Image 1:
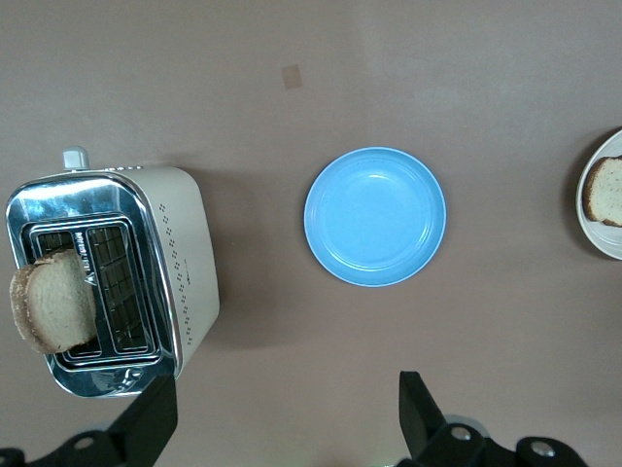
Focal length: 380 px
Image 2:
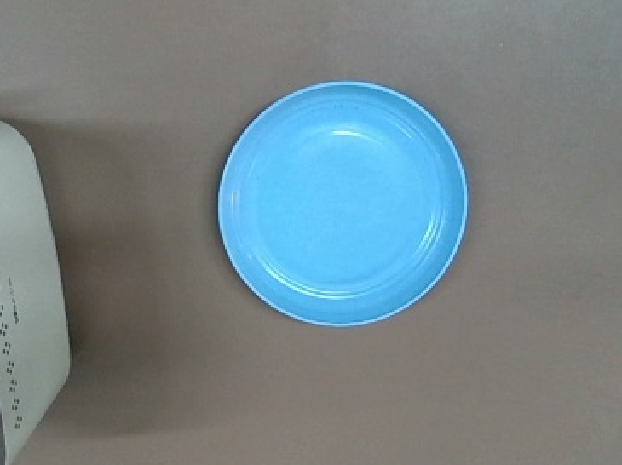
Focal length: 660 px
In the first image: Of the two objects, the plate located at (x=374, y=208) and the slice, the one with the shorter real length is the slice.
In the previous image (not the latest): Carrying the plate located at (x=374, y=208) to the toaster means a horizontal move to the left in the frame.
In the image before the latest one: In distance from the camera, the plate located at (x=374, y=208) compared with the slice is farther.
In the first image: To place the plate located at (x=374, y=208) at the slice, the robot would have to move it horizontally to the left in the image.
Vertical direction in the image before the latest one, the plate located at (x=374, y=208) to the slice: down.
